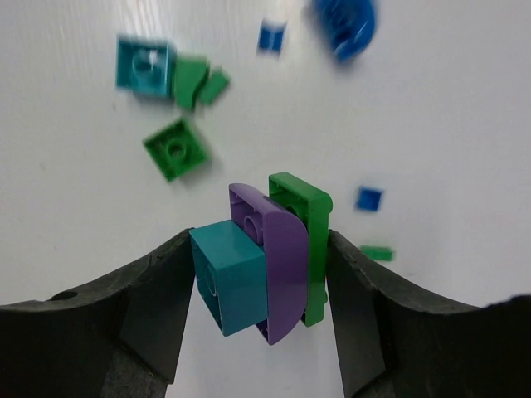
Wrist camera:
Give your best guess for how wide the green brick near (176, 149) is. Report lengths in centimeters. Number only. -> 3.0
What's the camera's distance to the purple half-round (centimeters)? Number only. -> 11.2
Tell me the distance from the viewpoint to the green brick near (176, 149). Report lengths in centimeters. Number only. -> 20.3
